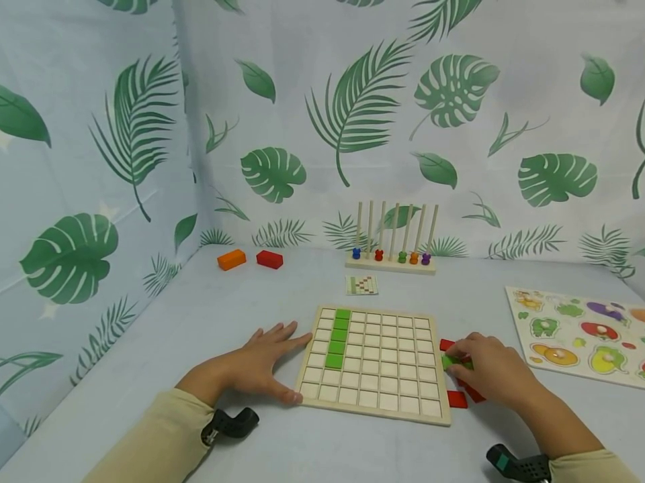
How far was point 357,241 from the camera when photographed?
78.3cm

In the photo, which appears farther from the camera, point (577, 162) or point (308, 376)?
point (577, 162)

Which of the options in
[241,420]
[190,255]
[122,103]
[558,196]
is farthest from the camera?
[190,255]

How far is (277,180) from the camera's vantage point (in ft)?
2.398

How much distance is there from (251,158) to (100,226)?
0.332 metres

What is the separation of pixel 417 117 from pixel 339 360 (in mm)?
506

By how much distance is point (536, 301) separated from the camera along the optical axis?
0.646m

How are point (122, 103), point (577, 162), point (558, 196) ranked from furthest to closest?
1. point (558, 196)
2. point (577, 162)
3. point (122, 103)

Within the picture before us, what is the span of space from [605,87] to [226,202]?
30.37 inches

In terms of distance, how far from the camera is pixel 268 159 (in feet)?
2.290

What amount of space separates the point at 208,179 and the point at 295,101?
11.40 inches

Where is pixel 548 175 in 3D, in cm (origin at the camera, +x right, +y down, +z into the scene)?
(45.6, -14.9, 64.6)

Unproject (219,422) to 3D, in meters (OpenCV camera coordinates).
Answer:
(-0.129, 0.252, 0.410)

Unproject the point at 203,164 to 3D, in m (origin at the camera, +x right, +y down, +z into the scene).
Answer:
(-0.269, -0.194, 0.740)

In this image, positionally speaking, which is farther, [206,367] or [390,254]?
[390,254]

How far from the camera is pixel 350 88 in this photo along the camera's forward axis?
60.5cm

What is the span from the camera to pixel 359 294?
0.678 m

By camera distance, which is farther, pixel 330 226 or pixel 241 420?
pixel 330 226

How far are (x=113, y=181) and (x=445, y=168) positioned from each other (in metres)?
0.592

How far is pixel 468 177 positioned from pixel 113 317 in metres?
0.727

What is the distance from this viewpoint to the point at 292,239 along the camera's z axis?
0.837 meters

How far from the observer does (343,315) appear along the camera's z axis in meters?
0.622

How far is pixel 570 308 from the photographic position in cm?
62.8
